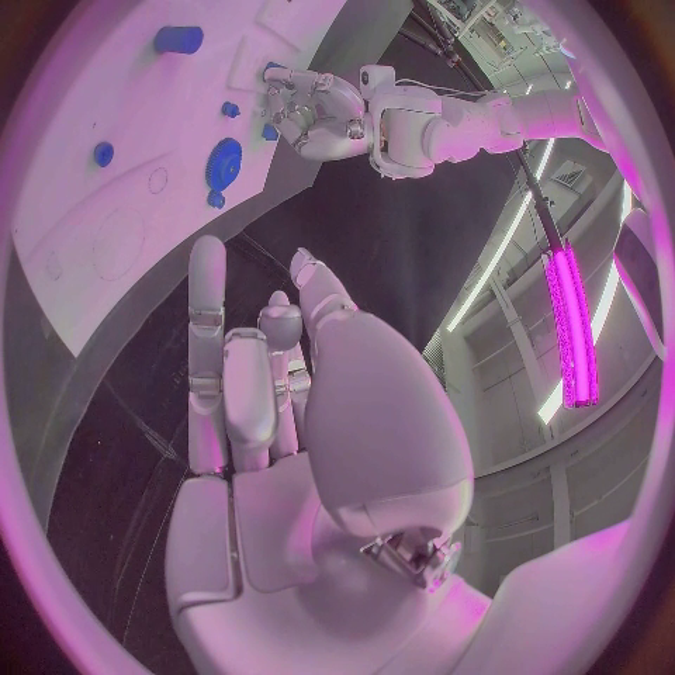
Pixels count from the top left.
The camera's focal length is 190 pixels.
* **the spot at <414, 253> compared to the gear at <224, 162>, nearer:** gear at <224, 162>
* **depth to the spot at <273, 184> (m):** 0.382
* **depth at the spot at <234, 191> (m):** 0.258
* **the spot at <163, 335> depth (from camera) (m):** 0.571
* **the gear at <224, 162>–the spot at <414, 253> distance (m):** 1.027
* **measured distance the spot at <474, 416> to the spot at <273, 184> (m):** 2.690
